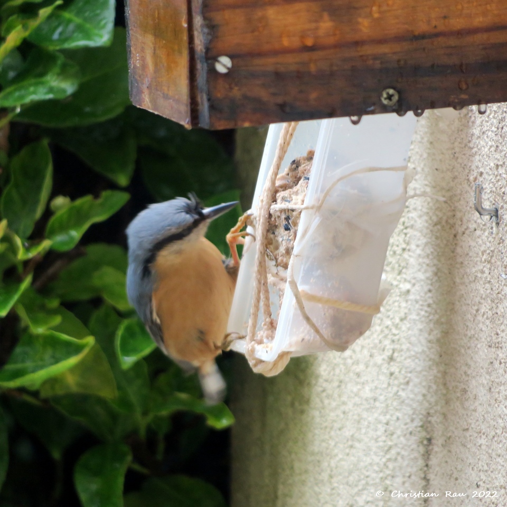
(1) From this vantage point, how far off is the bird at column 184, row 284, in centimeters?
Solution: about 44.5cm
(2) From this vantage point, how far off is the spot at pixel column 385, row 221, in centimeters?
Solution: about 33.2cm
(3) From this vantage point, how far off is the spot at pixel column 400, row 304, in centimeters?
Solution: about 40.3cm
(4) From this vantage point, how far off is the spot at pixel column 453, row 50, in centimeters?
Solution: about 29.0cm
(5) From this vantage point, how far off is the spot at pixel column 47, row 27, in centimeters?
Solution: about 49.5cm
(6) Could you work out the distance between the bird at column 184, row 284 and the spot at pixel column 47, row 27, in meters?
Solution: about 0.156m
